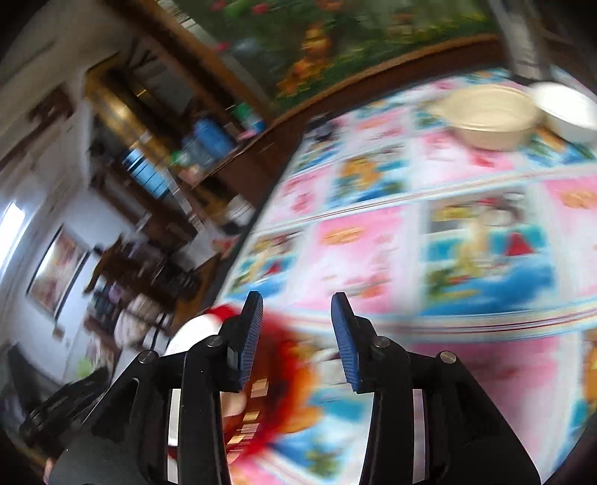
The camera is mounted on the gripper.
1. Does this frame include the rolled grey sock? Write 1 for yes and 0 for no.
0
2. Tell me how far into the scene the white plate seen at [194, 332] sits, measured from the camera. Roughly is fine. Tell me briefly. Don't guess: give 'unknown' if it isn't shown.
211 millimeters.
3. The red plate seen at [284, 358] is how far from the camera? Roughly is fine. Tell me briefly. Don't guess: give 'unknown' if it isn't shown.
204 millimeters.
